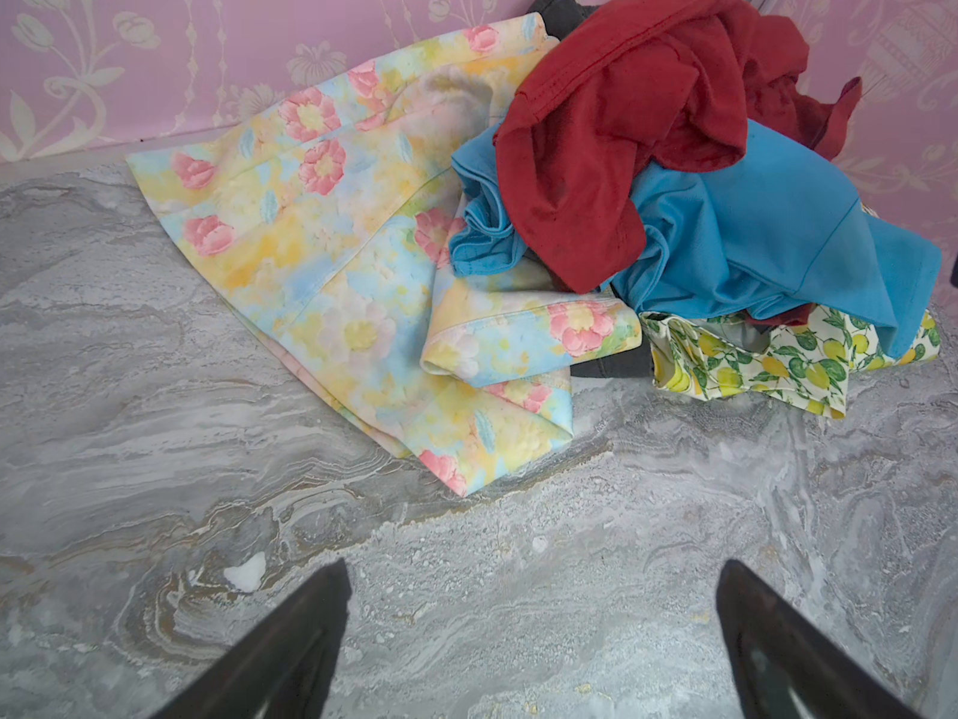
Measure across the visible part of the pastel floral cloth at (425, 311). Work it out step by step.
Actual span ~ 33.6 cm
Edge pixels: (333, 78), (492, 479)
Span in pixels = sqrt((492 - 333)**2 + (479 - 78)**2) = 431 px
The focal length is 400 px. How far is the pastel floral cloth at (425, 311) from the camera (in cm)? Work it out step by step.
Depth = focal length * actual span / span in pixels = 400 * 33.6 / 431 = 31.2 cm
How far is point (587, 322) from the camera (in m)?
0.27
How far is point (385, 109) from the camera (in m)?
0.36
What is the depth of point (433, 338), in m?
0.26
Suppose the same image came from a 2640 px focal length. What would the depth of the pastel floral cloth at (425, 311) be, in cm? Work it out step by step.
Depth = focal length * actual span / span in pixels = 2640 * 33.6 / 431 = 205.8 cm
